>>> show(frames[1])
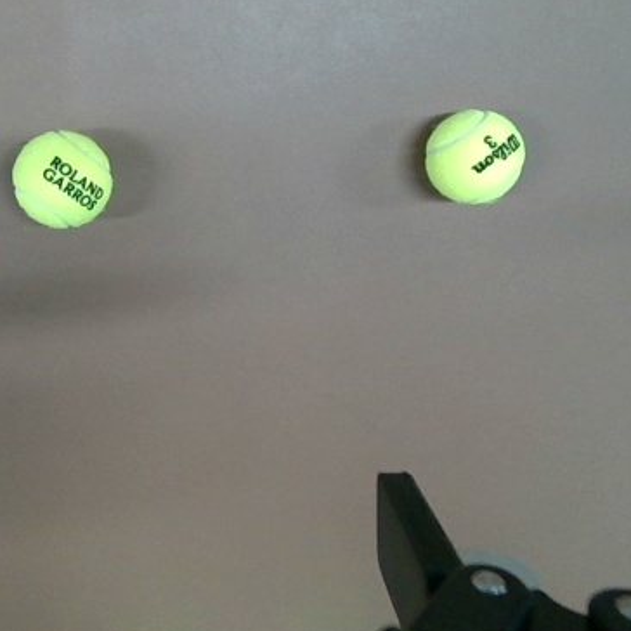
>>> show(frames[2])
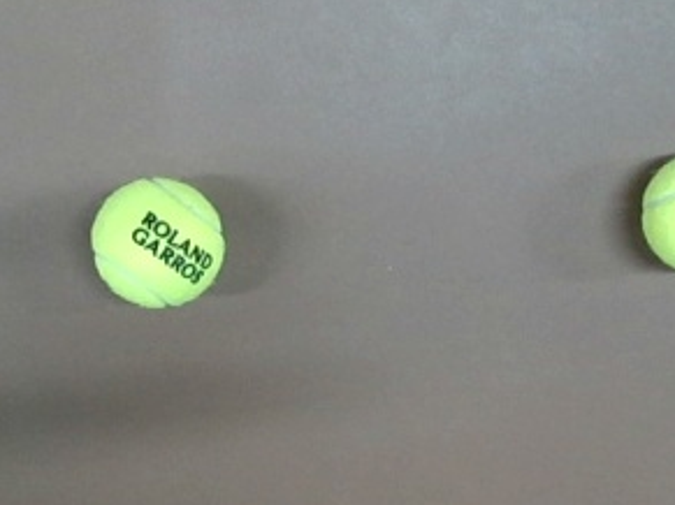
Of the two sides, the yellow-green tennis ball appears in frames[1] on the right.
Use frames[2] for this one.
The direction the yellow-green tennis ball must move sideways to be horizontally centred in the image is right.
